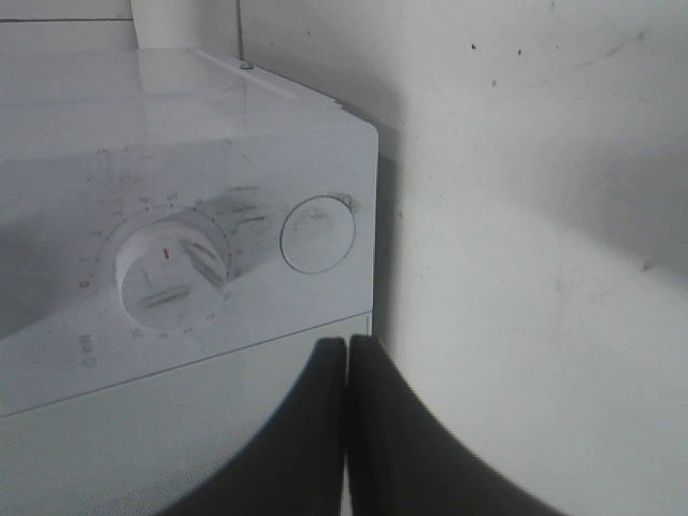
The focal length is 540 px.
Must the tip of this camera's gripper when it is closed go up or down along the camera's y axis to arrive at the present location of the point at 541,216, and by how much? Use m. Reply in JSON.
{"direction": "up", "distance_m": 0.038}

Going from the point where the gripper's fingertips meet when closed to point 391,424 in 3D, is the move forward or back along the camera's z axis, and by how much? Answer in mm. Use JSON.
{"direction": "back", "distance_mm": 39}

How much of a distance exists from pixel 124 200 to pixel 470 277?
0.13 metres

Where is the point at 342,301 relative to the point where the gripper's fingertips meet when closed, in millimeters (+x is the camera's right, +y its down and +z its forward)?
(-1, 0, 134)

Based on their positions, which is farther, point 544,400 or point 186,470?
point 186,470

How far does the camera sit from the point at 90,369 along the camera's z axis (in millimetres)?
208

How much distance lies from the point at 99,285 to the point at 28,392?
48 mm

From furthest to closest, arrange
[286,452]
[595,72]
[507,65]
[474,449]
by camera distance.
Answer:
[474,449] > [507,65] > [595,72] > [286,452]

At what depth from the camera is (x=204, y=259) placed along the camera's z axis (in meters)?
0.20

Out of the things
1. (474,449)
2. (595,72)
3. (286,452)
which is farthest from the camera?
(474,449)

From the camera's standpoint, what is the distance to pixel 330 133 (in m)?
0.22

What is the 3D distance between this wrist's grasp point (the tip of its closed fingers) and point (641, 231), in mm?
88

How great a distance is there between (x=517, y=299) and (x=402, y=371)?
103 mm

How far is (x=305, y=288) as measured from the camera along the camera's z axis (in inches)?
9.49

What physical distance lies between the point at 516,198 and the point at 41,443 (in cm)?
20.1

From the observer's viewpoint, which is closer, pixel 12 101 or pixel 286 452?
pixel 286 452

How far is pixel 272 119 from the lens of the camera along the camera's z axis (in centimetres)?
23.0

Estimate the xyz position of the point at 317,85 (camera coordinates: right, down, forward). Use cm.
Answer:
(-1.5, -8.9, 31.7)

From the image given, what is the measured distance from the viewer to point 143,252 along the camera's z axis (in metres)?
0.19

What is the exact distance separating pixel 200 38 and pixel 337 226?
0.41 meters

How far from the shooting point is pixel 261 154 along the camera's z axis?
21.1cm

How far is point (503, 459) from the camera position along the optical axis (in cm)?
21.3

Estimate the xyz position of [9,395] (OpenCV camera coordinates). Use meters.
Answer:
(-0.122, 0.058, 0.197)

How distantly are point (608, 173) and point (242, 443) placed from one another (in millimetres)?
200

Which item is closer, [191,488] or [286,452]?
[286,452]

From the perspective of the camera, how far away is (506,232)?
19.0 centimetres

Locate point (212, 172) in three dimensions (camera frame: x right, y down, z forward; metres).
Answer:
(-0.050, -0.024, 0.204)
